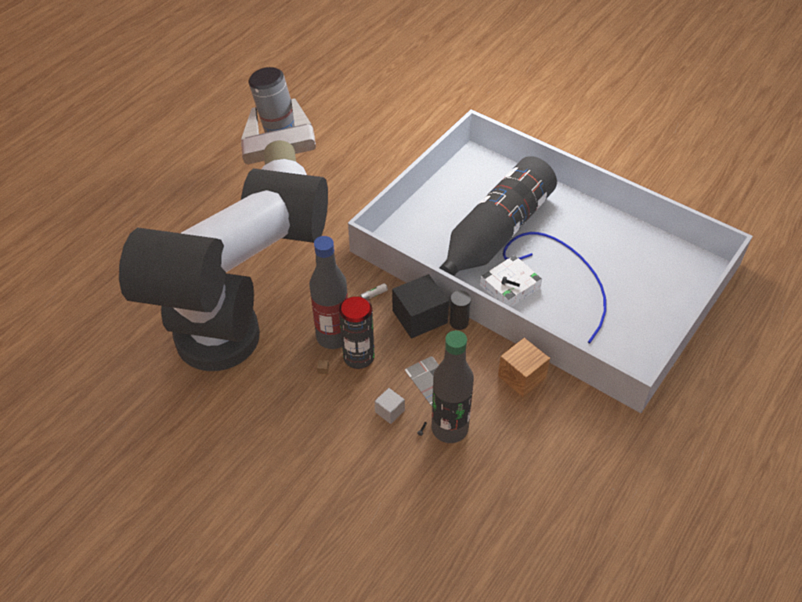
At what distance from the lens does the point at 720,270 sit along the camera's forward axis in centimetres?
162.1

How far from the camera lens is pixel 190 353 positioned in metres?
1.47

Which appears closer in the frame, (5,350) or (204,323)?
(204,323)

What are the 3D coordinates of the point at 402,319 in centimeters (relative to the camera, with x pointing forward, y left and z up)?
(153.3, -0.2, -3.2)

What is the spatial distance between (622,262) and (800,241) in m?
0.35

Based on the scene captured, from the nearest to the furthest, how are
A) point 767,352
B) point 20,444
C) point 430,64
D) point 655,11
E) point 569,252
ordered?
point 20,444 < point 767,352 < point 569,252 < point 430,64 < point 655,11

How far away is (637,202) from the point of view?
5.518 ft

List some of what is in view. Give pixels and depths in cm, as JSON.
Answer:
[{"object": "battery", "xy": [374, 291], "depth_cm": 157.9}, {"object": "block", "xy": [523, 367], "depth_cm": 142.0}]

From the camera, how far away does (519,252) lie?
65.08 inches

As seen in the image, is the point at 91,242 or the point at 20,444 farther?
the point at 91,242

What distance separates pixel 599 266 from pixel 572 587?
0.61 m

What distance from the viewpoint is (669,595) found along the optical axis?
1240 millimetres

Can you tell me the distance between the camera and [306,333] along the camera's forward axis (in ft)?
5.04

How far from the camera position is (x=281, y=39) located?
2096mm

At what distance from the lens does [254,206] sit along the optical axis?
1.38 metres

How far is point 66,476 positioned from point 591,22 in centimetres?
155.5

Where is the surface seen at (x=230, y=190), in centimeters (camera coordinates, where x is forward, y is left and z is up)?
(176.8, 33.9, 22.1)

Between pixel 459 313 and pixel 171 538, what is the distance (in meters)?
0.58
